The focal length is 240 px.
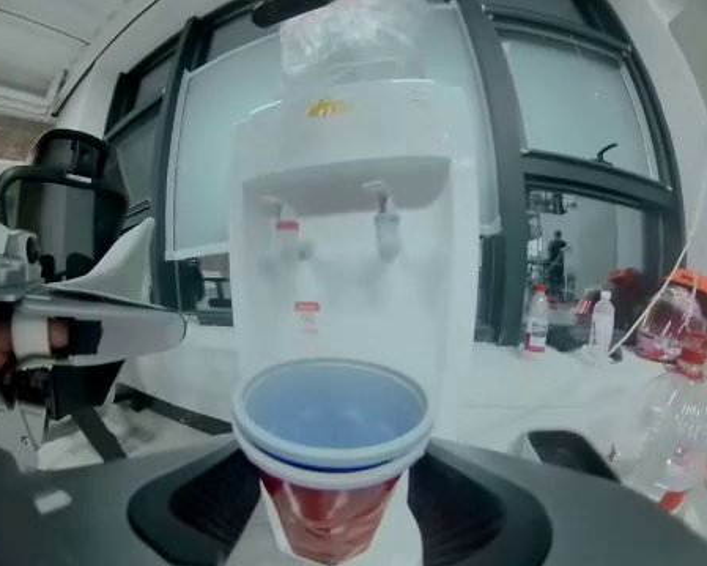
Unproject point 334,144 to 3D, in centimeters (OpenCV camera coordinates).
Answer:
(-1.9, -15.9, 25.8)

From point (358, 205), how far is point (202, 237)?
1.176 m

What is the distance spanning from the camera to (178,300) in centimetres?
120.1

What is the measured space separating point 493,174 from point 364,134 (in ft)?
2.695

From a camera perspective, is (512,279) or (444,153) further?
(512,279)

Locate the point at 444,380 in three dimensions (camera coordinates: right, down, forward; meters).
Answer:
(0.106, 0.109, 0.249)

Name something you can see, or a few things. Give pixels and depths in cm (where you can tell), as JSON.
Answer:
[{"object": "pale tap", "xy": [384, 230], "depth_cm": 23.8}, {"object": "white water dispenser", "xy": [355, 240]}, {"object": "red tap", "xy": [285, 240], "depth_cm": 25.9}]

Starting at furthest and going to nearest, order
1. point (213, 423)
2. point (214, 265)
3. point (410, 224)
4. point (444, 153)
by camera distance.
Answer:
point (214, 265) → point (213, 423) → point (410, 224) → point (444, 153)

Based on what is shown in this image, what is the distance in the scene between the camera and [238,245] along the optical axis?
0.290 meters

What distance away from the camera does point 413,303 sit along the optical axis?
0.280m

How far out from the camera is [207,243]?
113.0cm

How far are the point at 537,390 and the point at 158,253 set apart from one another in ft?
5.750

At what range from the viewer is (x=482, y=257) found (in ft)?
2.954

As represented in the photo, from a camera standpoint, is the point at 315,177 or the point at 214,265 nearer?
the point at 315,177

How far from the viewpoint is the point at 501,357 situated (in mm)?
700

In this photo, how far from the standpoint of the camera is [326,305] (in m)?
0.301

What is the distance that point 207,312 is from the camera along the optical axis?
1.146m

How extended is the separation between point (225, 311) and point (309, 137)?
113.7 centimetres
